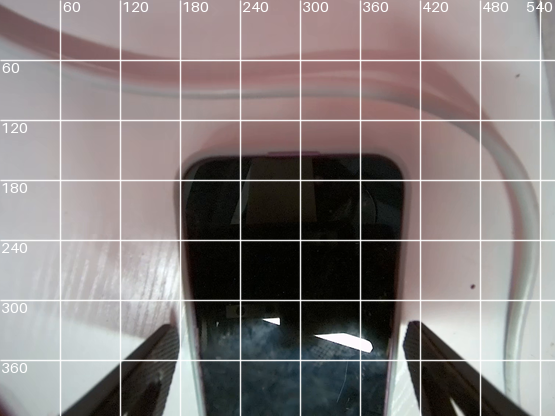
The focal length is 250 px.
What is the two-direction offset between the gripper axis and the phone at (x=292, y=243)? right by 0.000 meters; up by 0.034 meters
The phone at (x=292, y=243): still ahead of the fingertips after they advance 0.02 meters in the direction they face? nope
